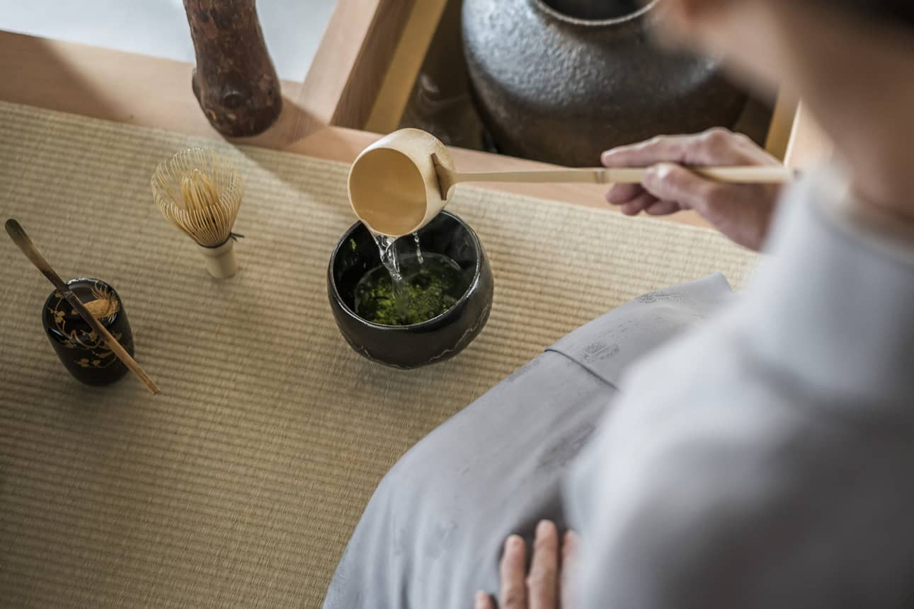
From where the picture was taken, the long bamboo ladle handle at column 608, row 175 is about 841 millimeters away.
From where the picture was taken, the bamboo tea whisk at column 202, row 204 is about 1102 millimeters away.
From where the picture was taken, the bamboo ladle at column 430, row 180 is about 999 millimeters away.
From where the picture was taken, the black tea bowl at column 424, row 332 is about 1030 millimeters away.
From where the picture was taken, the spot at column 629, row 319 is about 975 millimeters away.
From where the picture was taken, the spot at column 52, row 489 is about 1082 millimeters away.
